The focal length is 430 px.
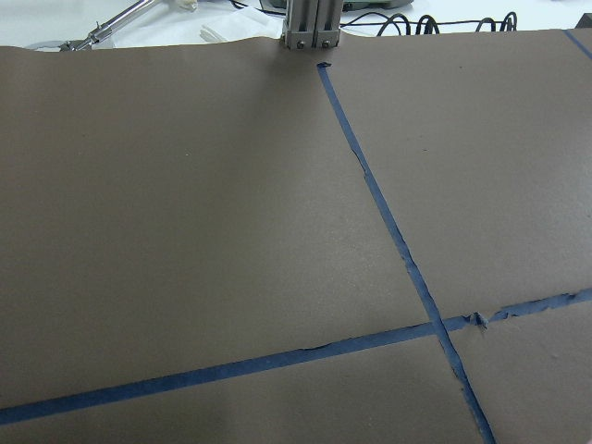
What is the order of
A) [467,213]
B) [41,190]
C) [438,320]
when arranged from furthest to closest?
[467,213]
[41,190]
[438,320]

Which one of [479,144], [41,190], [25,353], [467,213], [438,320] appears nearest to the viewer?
[25,353]

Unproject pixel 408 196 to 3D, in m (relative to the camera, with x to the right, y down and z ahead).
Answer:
(0.107, -0.027, 0.412)

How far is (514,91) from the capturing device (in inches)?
21.02

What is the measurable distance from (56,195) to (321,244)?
0.766 feet

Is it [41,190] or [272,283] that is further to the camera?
[41,190]

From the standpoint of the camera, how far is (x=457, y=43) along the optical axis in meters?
0.585

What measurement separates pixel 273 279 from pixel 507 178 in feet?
0.882

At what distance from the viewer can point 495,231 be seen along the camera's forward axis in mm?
397

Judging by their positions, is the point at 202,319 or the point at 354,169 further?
the point at 354,169

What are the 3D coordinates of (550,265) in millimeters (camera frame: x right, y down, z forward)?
(225, 37, 379)

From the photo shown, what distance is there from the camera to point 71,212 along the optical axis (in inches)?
14.35

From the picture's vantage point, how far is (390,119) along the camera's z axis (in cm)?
47.7

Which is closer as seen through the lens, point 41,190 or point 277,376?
point 277,376

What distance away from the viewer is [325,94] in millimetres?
492

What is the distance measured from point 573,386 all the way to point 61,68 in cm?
57.0

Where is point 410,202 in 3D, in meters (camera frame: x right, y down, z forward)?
(0.108, -0.021, 0.409)

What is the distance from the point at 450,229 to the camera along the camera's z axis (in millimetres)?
393

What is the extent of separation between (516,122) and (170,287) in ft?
1.385

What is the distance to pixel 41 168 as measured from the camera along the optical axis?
1.276 feet

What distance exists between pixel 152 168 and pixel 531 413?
367 mm

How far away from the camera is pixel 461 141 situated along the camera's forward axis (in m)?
0.467

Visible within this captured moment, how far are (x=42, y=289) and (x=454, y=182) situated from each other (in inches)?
14.78
